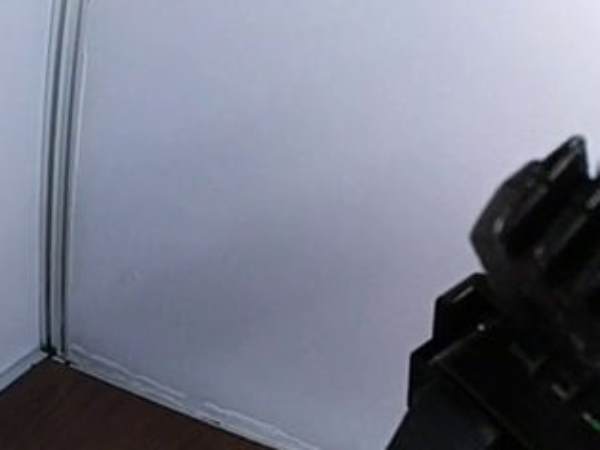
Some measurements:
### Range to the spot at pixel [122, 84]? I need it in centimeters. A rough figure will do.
It's about 72 cm away.

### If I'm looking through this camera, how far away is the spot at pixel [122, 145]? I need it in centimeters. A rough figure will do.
Somewhere near 74 cm.

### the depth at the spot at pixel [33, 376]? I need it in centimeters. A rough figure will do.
Close to 75 cm.

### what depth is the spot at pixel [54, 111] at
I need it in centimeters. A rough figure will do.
Approximately 73 cm.

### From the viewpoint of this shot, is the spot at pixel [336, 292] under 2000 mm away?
yes

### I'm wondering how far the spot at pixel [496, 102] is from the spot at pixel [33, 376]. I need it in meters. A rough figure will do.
Roughly 0.63 m in a straight line.

